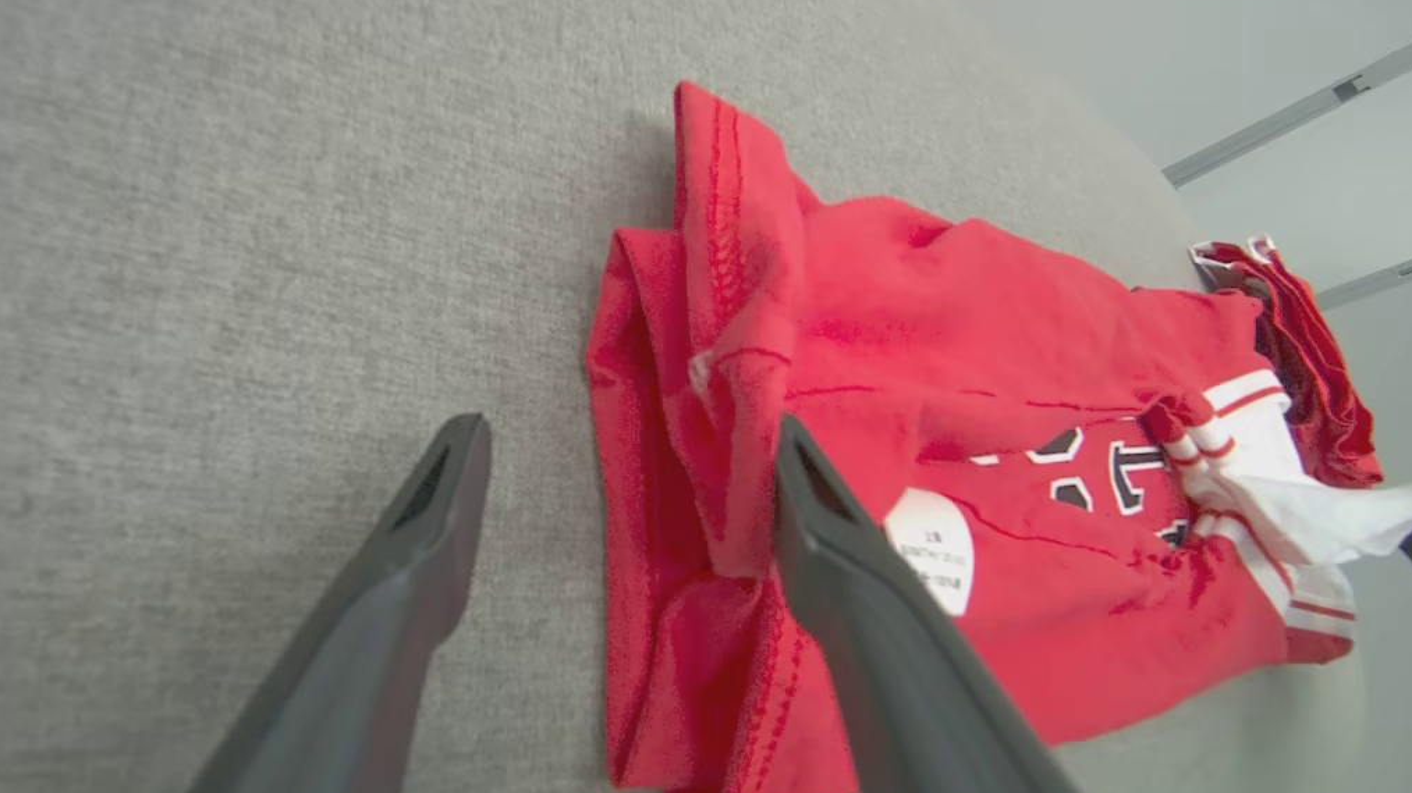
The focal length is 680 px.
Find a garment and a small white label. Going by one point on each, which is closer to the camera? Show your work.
Garment: pixel (990, 381), depth ≈ 18.3 cm
Small white label: pixel (928, 527), depth ≈ 14.8 cm
Comparison: 14.8 < 18.3
Closer to the camera: small white label
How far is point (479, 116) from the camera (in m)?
0.15
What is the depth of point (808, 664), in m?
0.12
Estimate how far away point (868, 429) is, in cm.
14.2
